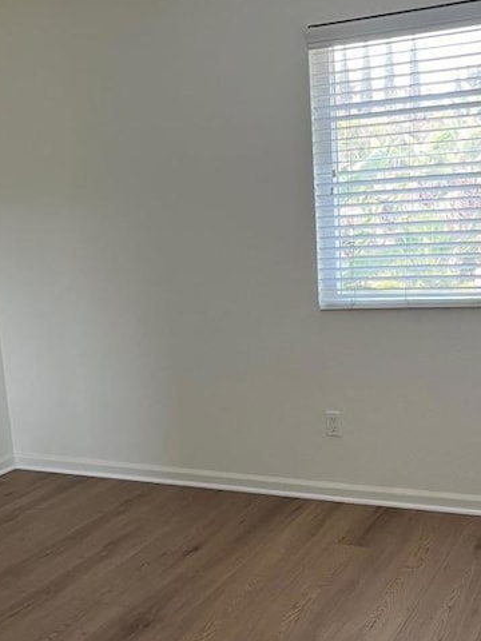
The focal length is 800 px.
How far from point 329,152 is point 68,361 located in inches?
72.2

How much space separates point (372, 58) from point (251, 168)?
2.33 ft

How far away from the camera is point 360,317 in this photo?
3.64 metres

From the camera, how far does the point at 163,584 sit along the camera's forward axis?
3004 millimetres

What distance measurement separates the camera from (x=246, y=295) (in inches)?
153

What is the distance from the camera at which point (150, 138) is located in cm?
400

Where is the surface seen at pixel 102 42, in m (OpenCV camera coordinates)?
(-0.67, -1.35, 4.04)

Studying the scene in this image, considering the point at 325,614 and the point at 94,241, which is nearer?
the point at 325,614

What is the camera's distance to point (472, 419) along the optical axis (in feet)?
11.4

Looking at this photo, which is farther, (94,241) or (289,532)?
(94,241)

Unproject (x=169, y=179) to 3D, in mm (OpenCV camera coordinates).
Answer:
(-348, -681, 3985)

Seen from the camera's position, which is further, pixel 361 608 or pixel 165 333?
pixel 165 333

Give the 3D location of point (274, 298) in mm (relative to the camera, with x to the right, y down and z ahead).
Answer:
(161, -100, 3811)

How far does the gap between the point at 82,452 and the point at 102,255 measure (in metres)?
1.11

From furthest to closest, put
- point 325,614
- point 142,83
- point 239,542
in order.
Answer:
point 142,83
point 239,542
point 325,614

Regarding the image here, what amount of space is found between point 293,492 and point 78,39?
2476 millimetres

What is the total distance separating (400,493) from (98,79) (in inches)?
98.1

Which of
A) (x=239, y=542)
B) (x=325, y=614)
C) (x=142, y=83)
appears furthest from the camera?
(x=142, y=83)

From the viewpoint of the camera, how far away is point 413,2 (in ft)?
11.1

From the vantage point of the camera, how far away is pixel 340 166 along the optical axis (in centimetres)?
360

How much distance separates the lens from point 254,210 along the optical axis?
3.80 m

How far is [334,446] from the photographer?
3.78 meters

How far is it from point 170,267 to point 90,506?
1.26m
